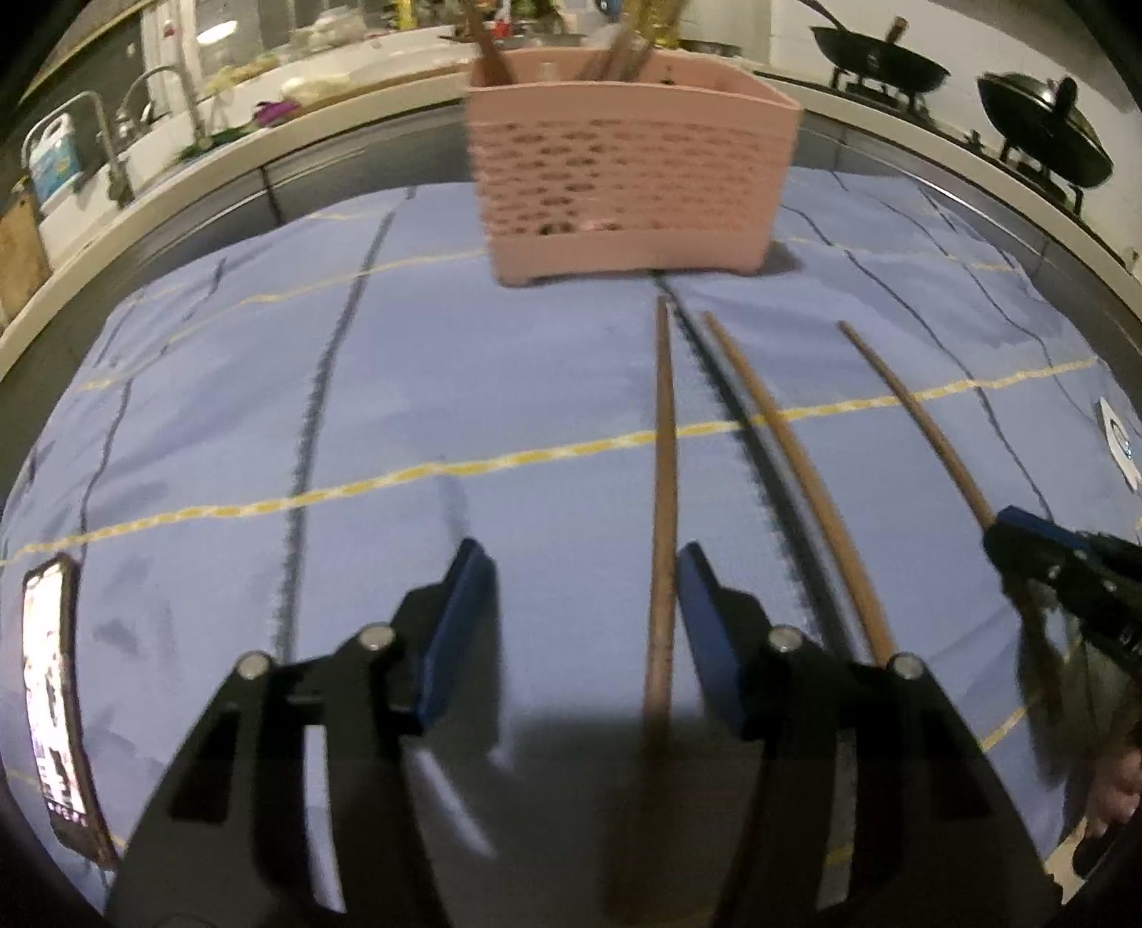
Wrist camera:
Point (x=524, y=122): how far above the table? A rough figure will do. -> 0.08 metres
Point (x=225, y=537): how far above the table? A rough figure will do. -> 0.00 metres
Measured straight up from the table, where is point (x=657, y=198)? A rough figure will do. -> 0.04 metres
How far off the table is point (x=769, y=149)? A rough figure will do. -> 0.08 metres
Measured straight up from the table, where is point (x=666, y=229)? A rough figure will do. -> 0.03 metres
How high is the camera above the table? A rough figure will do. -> 0.12 metres
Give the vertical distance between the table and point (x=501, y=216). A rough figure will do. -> 0.04 metres
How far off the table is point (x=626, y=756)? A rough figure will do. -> 0.00 metres
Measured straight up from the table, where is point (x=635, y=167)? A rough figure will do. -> 0.06 metres
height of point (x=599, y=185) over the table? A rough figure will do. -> 0.05 metres
